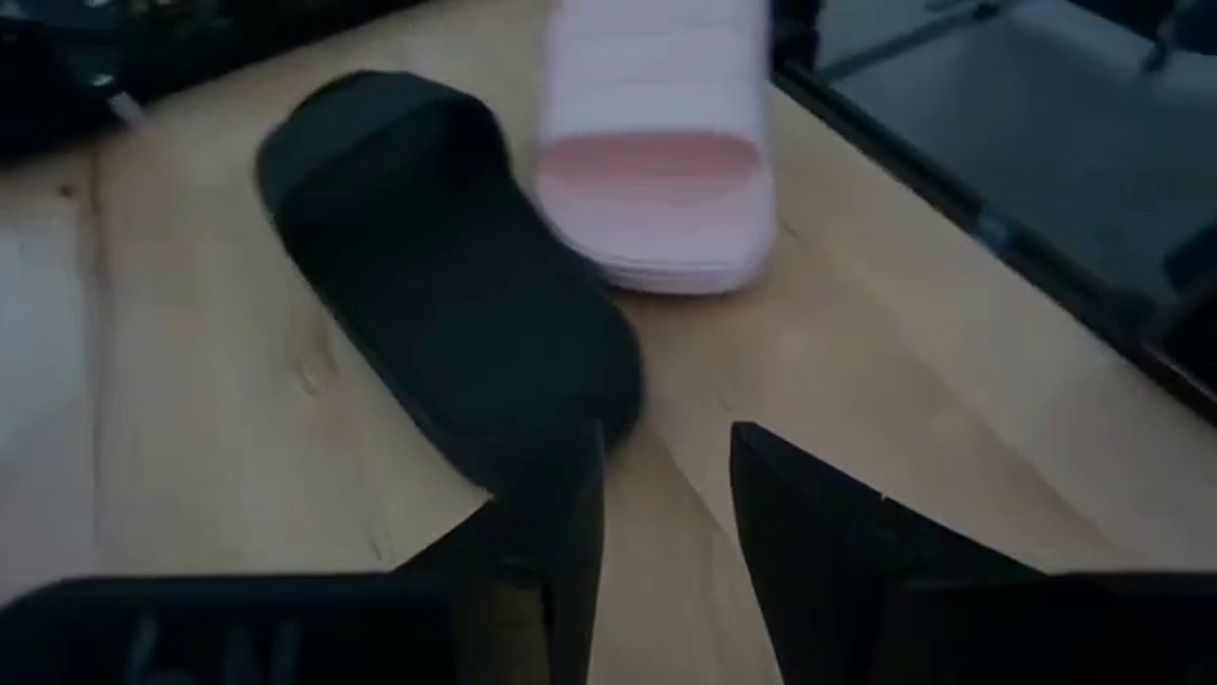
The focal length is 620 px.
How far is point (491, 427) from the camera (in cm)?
19.8
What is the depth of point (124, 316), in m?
0.285
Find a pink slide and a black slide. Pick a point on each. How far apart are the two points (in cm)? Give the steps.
Pink slide: pixel (653, 164), depth ≈ 24.3 cm
Black slide: pixel (480, 316), depth ≈ 22.7 cm
Difference across the image ≈ 8.9 cm
Depth difference = 24.3 - 22.7 = 1.6 cm
Total distance = √(difference across the image² + depth difference²) = √(8.9² + 1.6²) = 9.0 cm
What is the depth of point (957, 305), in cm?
23.7
